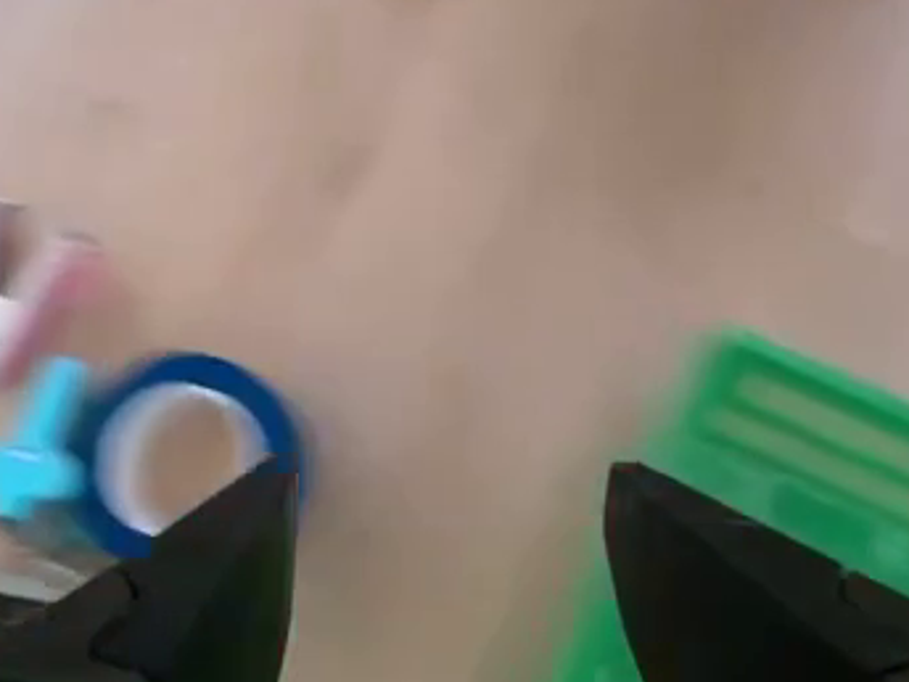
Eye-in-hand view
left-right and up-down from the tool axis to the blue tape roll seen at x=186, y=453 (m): 0.070 to the left / 0.063 down
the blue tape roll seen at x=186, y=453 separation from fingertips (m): 0.167
